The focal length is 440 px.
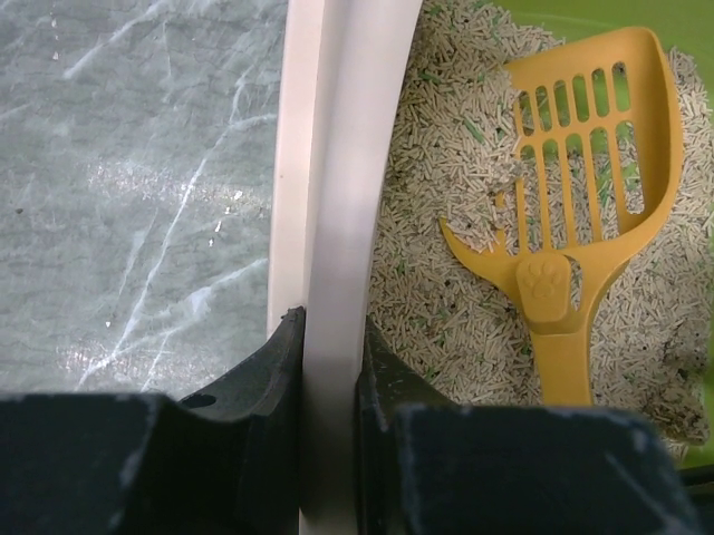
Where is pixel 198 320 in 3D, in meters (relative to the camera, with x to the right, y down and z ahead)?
(-0.083, 0.026, 0.230)

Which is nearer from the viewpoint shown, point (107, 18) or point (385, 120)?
point (385, 120)

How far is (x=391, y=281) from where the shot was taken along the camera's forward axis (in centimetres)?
22.6

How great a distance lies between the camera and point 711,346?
0.248 m

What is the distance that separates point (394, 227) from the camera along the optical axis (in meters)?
0.226

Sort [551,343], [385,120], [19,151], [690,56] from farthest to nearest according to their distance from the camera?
[690,56] > [19,151] > [551,343] > [385,120]

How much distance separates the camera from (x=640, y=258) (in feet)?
0.808

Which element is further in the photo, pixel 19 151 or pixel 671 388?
pixel 671 388

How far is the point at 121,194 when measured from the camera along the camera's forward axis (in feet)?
0.729

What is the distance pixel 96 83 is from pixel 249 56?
0.256ft

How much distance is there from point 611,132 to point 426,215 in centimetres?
10.8

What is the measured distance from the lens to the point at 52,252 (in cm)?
21.9

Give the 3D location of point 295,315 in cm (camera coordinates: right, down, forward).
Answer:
(-1.9, 1.4, 13.6)

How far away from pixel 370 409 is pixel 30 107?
0.242 metres

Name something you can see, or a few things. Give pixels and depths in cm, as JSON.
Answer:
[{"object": "orange scoop", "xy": [591, 202], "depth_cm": 23.7}]

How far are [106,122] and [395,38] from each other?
197 mm

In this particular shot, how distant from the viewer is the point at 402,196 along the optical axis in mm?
227

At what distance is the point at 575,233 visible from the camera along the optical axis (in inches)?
9.37
